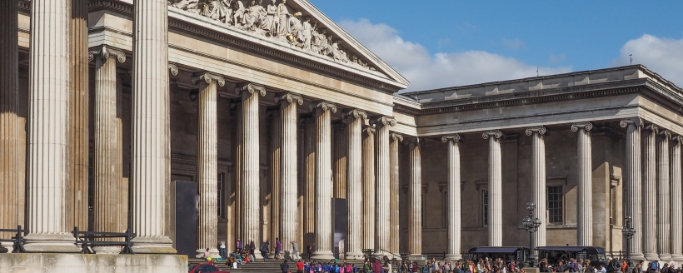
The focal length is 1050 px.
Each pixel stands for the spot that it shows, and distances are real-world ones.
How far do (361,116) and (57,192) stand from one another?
36563mm

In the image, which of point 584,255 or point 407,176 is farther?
point 407,176

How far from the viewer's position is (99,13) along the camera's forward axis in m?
42.8

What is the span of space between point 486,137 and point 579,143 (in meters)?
6.18

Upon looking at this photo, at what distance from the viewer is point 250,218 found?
50435mm

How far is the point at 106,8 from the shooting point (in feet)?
140

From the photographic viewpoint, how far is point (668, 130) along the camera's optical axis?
65774 mm

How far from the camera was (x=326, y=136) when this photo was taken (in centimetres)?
5590

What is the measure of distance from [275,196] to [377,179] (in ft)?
29.4

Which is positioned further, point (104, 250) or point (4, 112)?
point (104, 250)

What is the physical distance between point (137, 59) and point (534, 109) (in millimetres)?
42293

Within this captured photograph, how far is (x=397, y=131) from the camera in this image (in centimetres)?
6672

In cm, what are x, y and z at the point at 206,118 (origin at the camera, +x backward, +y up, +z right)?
(-4780, 82, -615)

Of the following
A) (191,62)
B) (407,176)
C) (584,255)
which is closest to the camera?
(191,62)

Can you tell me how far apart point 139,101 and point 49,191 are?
3787 mm

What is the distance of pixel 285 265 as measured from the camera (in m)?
47.4

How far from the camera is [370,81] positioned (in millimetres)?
59735

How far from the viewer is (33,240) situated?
75.9 ft

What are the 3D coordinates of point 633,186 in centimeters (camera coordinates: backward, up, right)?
(-6209, -293, 1729)

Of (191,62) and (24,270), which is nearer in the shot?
(24,270)

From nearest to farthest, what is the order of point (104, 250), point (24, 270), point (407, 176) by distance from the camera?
point (24, 270) → point (104, 250) → point (407, 176)

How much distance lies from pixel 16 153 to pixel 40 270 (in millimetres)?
3807

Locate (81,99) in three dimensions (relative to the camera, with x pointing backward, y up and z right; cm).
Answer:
(-2594, 92, -646)
